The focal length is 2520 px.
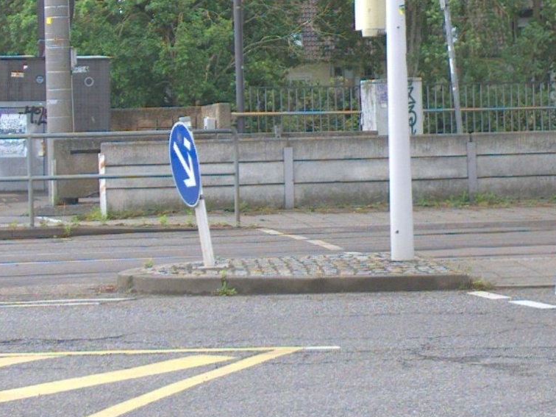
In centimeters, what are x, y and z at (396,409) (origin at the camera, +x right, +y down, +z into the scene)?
(54, 92, 1167)

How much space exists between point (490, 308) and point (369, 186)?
12208mm

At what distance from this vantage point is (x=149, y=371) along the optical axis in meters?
13.0

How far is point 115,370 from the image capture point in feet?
42.5

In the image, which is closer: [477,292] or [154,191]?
[477,292]

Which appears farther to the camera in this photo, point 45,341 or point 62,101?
point 62,101

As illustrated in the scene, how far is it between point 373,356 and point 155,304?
347 centimetres

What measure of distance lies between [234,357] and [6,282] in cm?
530

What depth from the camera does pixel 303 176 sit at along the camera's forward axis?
28.1 meters

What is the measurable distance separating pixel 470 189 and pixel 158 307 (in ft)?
40.7

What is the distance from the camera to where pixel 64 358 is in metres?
13.6

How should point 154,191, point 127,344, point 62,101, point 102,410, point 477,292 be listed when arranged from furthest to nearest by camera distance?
point 62,101
point 154,191
point 477,292
point 127,344
point 102,410

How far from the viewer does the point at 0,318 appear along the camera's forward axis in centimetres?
1603

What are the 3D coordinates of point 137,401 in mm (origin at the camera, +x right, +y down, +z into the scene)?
(-660, 901, 11907)

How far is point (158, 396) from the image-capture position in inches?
476

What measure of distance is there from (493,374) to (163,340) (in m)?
2.41

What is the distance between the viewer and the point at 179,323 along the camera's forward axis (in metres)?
15.4

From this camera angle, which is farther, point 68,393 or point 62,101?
point 62,101

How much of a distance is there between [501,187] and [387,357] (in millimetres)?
15276

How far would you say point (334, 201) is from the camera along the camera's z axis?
2823 centimetres

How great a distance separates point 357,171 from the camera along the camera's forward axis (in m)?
28.2

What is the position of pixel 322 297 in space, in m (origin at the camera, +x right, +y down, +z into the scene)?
(0.30, 0.59, 16.84)

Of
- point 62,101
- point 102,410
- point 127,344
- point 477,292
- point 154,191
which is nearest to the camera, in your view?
point 102,410
